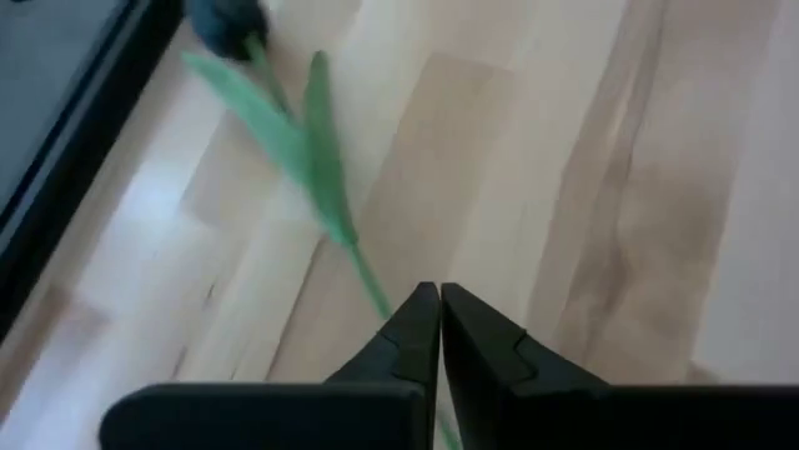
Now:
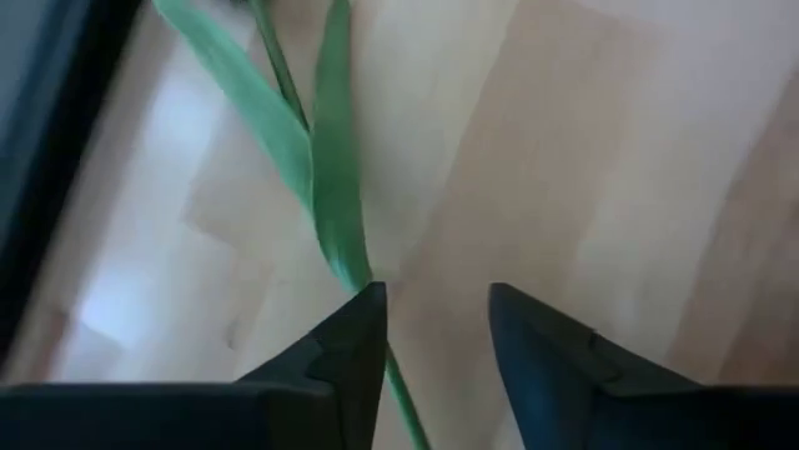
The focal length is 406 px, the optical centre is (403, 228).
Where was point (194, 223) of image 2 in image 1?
[186, 211]
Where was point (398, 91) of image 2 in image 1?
[355, 115]
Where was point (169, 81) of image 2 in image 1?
[179, 106]
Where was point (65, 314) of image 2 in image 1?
[60, 289]
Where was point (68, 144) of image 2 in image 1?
[88, 150]
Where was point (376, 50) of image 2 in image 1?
[340, 87]
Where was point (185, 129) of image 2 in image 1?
[188, 140]
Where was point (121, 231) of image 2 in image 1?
[123, 219]
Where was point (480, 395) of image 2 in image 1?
hidden
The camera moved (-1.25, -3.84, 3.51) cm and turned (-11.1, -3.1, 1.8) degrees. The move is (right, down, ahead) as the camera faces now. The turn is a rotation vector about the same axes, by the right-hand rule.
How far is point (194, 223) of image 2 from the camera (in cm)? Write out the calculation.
Match in image 1: (186, 211)
Lens distortion: small
With the camera's turn undone = (186, 211) rotated by (11.1, 3.1, -1.8) degrees = (207, 139)
Disparity in y = 139 - 223 = -84 px
Pixels from centre = 139 - 228 = -89 px
Depth = (focal length * move down - pixels from centre * move ahead) / disparity = (406 * (-3.84) - (-89) * 3.51) / (-84) = (-1559.04 - (-312.39)) / (-84) = -1246.65 / (-84) = 14.8 cm
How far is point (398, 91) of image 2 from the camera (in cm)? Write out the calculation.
Match in image 1: (355, 115)
Lens distortion: small
With the camera's turn undone = (355, 115) rotated by (11.1, 3.1, -1.8) degrees = (369, 27)
Disparity in y = 27 - 91 = -64 px
Pixels from centre = 27 - 228 = -201 px
Depth = (focal length * move down - pixels from centre * move ahead) / disparity = (406 * (-3.84) - (-201) * 3.51) / (-64) = (-1559.04 - (-705.51)) / (-64) = -853.53 / (-64) = 13.3 cm
